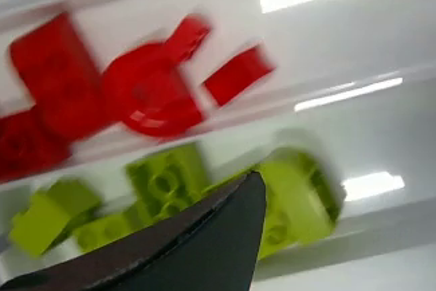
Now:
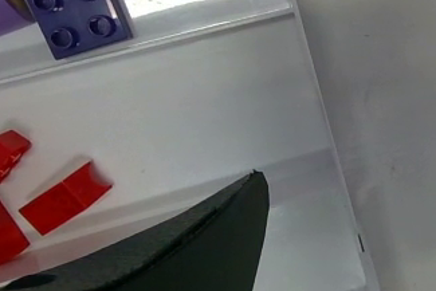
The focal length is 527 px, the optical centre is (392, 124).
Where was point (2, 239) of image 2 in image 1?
[186, 111]
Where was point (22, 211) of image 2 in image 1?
[202, 86]
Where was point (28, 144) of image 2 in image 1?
[210, 26]
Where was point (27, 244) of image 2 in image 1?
[205, 118]
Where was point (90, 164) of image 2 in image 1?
[258, 47]
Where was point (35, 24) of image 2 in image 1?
out of view
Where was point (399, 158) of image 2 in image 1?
out of view
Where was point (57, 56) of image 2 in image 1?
out of view
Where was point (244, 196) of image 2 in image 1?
on the gripper
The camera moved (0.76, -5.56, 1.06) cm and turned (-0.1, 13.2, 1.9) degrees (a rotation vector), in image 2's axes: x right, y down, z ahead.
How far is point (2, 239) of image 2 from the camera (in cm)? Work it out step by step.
Match in image 1: (186, 111)
Lens distortion: too large to triangulate
Depth ≈ 23.2 cm
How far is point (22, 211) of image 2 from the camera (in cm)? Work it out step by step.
Match in image 1: (202, 86)
Lens distortion: too large to triangulate
Depth ≈ 23.1 cm
